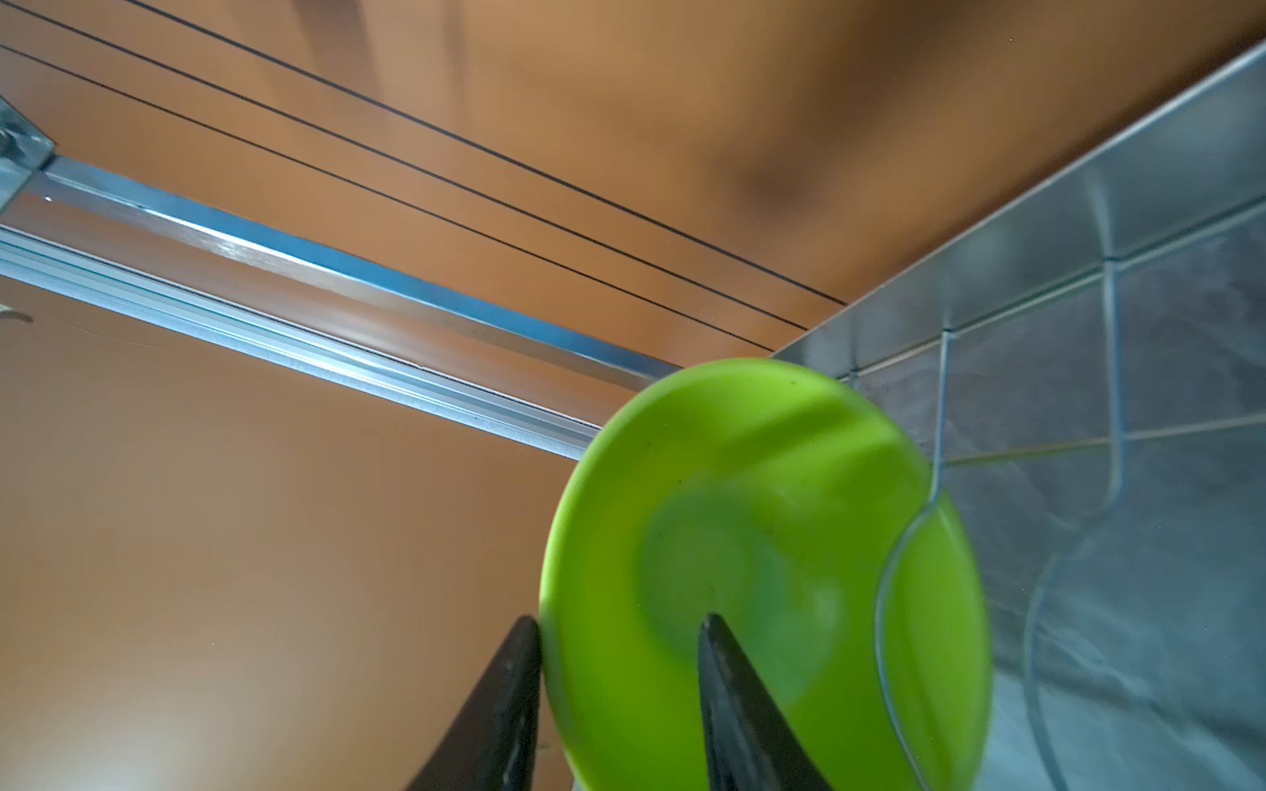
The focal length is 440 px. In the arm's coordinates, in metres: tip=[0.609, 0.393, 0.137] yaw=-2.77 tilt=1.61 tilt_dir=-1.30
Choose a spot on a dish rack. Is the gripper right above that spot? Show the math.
Dish rack: pixel (1061, 350)
Spot straight below the gripper: (958, 746)
Error right in the picture: about 0.089 m
Error up in the picture: about 0.066 m
Picture right, in the arm's axes = (cos(yaw), sin(yaw)) = (cos(-2.77), sin(-2.77)) = (-0.932, -0.363)
Picture up, in the arm's axes = (-sin(yaw), cos(yaw)) = (0.363, -0.932)
Move = error right * picture right + error up * picture up = 0.089 * (-0.932, -0.363) + 0.066 * (0.363, -0.932) = (-0.059, -0.094) m
New position = tip + move = (0.609, 0.393) + (-0.059, -0.094) = (0.550, 0.299) m
Distance to move = sqrt((-0.059)^2 + (-0.094)^2) = 0.111 m
Lined up (within 0.02 m)? 0.111 >= 0.02, so no
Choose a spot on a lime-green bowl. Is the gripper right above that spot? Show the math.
Lime-green bowl: pixel (745, 492)
Spot straight below the gripper: (958, 746)
Error right in the picture: about 0.017 m (measured in the arm's xy plane; from this camera angle, the point appears left of the landing spot)
Error up in the picture: about 0.048 m
Picture right, in the arm's axes = (cos(yaw), sin(yaw)) = (cos(-2.77), sin(-2.77)) = (-0.932, -0.363)
Picture up, in the arm's axes = (-sin(yaw), cos(yaw)) = (0.363, -0.932)
Move = error right * picture right + error up * picture up = 0.017 * (-0.932, -0.363) + 0.048 * (0.363, -0.932) = (0.002, -0.051) m
New position = tip + move = (0.609, 0.393) + (0.002, -0.051) = (0.611, 0.342) m
Distance to move = sqrt(0.002^2 + (-0.051)^2) = 0.051 m
Lined up (within 0.02 m)? 0.051 >= 0.02, so no
